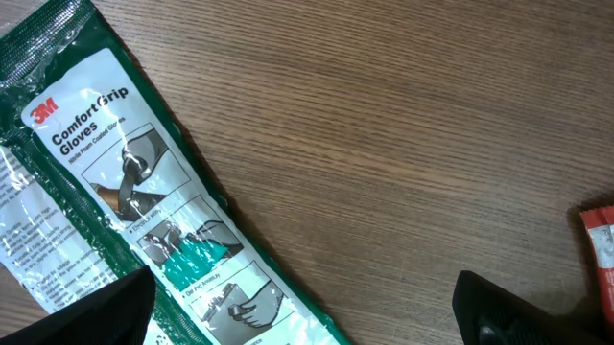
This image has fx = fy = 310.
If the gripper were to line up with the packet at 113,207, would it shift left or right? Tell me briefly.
Left, I think.

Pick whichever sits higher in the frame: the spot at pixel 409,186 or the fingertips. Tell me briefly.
The spot at pixel 409,186 is higher in the frame.

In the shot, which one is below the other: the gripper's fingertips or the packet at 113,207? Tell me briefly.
In the shot, the gripper's fingertips are below the packet at 113,207.

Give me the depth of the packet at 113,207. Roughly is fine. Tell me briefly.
It's about 0.17 m away.

